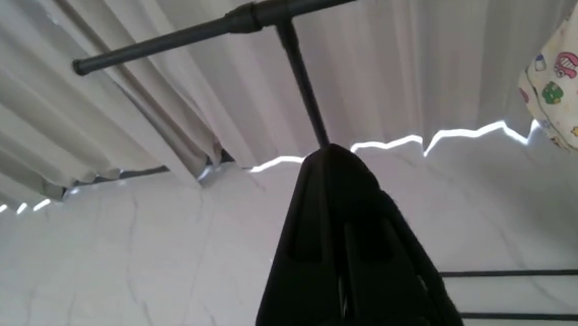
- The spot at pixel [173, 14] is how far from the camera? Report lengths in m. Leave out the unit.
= 1.18
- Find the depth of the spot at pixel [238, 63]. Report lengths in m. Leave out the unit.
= 1.35
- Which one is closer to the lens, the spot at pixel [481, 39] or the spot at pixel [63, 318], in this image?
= spot at pixel [481, 39]
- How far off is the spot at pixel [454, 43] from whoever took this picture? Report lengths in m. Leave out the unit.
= 1.21
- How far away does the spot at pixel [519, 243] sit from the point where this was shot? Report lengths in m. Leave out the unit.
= 1.17
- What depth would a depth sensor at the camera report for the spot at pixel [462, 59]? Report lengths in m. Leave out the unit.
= 1.25
